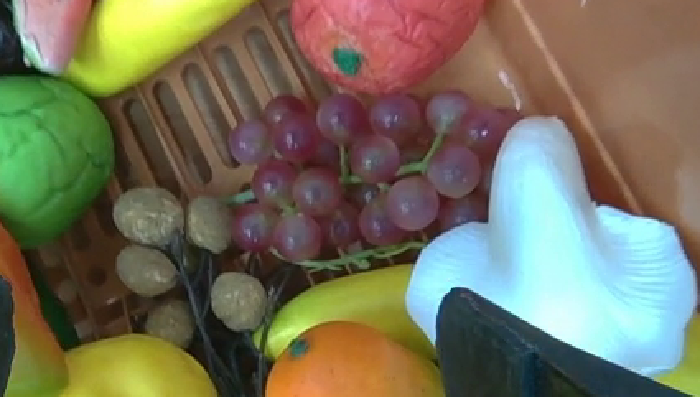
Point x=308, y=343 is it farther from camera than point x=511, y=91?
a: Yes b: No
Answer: b: No
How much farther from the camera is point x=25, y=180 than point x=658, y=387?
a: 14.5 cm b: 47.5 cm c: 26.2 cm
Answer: a: 14.5 cm
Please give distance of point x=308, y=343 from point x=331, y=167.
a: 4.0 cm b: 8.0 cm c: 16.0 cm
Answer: b: 8.0 cm
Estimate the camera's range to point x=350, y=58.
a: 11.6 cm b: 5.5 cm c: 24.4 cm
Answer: c: 24.4 cm
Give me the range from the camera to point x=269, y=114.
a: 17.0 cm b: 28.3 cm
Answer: b: 28.3 cm
